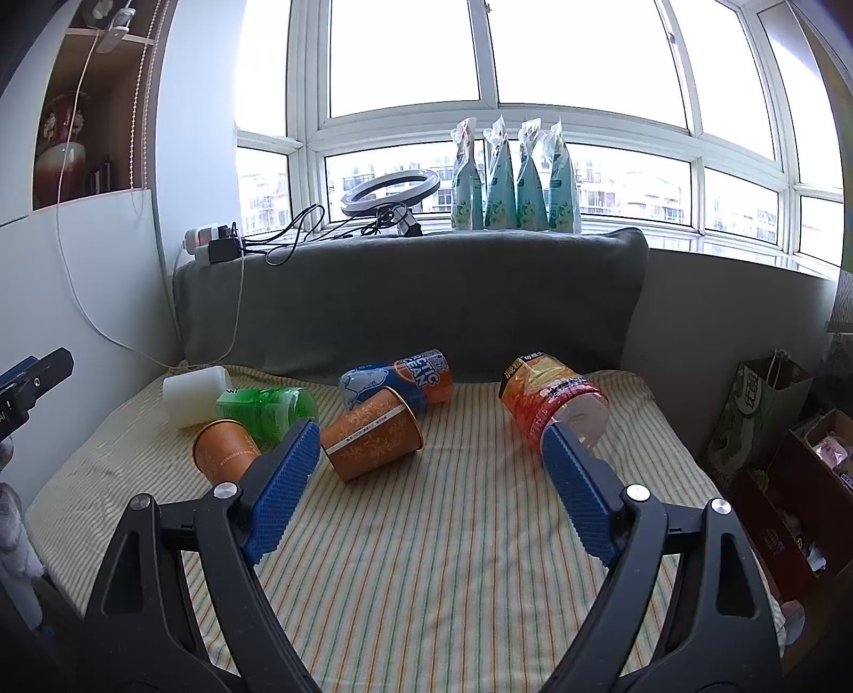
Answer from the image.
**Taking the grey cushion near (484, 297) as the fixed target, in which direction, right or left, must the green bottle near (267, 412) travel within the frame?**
right

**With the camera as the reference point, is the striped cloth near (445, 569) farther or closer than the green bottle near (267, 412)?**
closer

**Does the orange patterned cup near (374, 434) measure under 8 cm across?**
Yes

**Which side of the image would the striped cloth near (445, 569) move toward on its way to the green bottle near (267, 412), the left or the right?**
left

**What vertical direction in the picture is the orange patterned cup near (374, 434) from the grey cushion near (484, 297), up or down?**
down

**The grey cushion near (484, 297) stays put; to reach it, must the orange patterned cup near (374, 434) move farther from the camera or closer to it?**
farther

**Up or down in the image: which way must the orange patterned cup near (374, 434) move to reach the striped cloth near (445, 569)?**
down

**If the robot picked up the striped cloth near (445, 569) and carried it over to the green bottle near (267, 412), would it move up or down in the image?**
up

